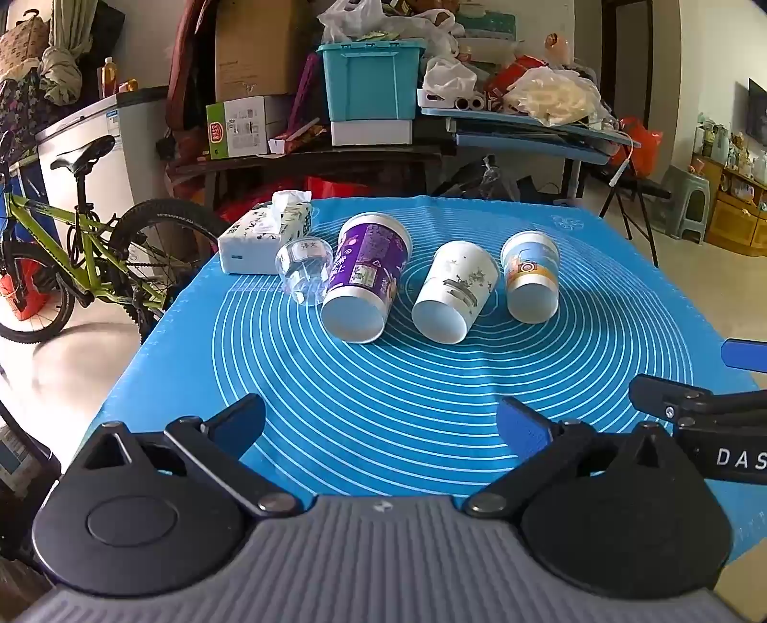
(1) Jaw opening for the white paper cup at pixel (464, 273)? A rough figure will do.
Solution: About 0.05 m, judging by the image.
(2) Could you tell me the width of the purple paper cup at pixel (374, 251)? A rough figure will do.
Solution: My estimate is 0.06 m.
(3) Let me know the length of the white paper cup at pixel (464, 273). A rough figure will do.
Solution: 0.09 m end to end.
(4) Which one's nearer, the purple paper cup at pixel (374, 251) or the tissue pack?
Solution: The purple paper cup, by the look of it.
